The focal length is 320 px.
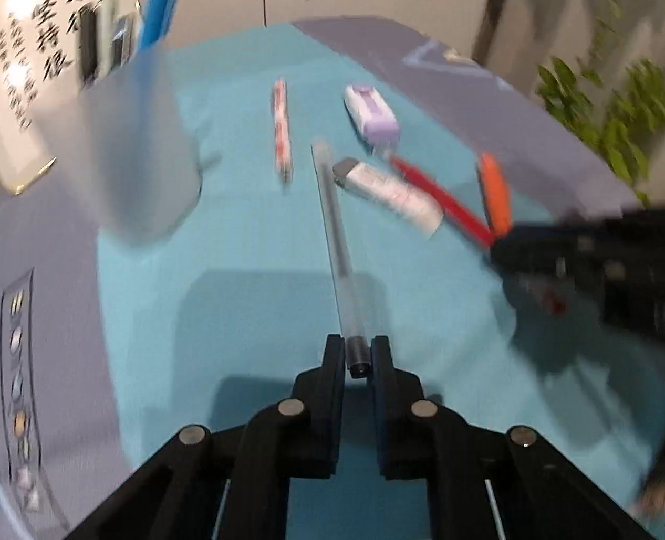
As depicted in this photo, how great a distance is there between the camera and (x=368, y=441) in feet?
0.354

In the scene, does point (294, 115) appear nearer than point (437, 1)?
Yes

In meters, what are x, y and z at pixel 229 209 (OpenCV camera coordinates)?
(-0.057, -0.033, 0.169)

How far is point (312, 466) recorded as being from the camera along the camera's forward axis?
0.064 meters

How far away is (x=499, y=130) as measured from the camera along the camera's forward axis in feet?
0.721

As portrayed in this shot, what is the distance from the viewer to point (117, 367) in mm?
120

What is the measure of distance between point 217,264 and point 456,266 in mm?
117

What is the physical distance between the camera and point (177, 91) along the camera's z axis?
0.818ft

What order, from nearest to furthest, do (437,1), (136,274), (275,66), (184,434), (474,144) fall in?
(184,434) < (136,274) < (474,144) < (275,66) < (437,1)

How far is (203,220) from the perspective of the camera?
0.166 m

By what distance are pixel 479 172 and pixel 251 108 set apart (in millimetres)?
176

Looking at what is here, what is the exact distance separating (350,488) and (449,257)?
115 mm

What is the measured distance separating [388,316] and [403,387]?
5.2cm

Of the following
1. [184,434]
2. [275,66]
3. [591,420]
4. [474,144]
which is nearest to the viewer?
[184,434]

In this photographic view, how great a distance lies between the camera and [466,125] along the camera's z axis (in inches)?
8.64

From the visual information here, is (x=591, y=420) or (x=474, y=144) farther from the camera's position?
(x=474, y=144)

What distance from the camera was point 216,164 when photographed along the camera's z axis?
190 mm

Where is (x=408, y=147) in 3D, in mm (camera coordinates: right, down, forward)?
(50, -82, 199)

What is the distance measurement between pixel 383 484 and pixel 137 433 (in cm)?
10.1

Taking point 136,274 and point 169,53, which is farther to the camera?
point 169,53

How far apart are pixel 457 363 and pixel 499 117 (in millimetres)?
224

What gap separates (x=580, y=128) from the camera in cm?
40.6

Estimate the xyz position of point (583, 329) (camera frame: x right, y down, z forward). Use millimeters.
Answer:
(130, 32, 128)
